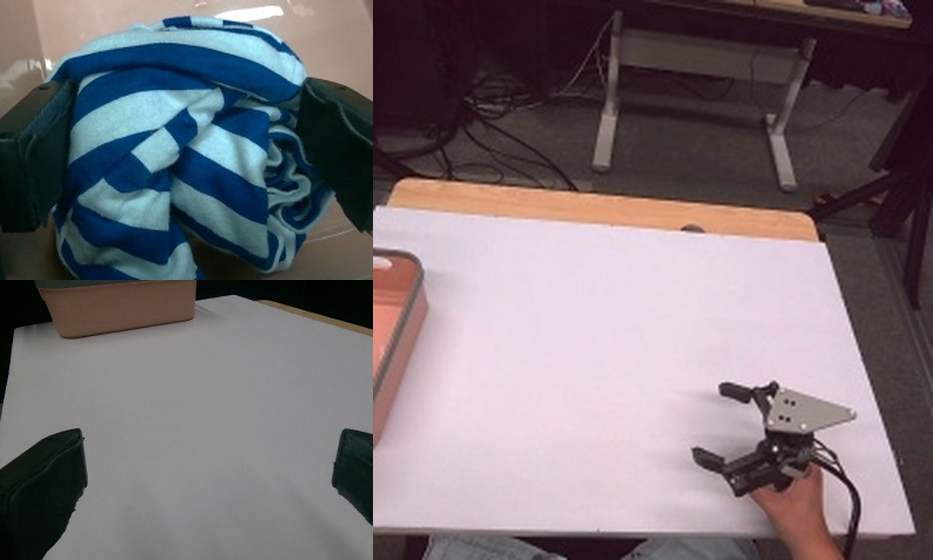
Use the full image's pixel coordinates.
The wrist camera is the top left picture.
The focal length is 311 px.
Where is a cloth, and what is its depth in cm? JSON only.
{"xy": [179, 152], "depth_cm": 8.9}
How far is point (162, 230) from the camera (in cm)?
8.8
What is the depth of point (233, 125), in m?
0.095
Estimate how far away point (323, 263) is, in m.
0.144
